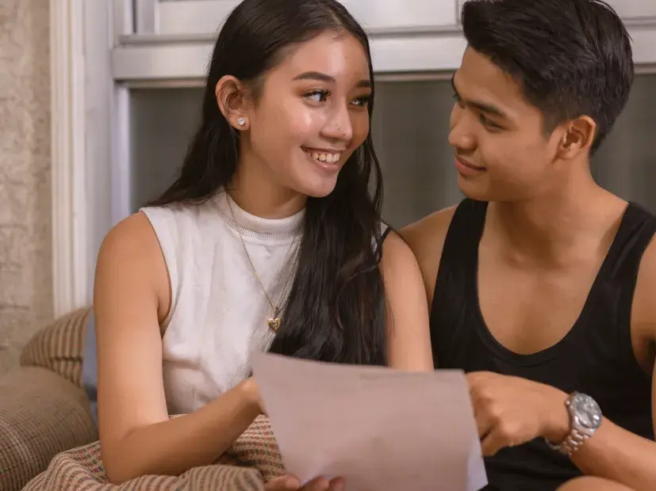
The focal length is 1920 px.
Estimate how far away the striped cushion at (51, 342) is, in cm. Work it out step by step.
Edge pixels: (81, 307), (81, 386)
Actual span ≈ 10.1 cm
Span in pixels = 386 - 307 = 79 px
Depth = focal length · actual span / span in pixels = 1920 · 10.1 / 79 = 245.5 cm
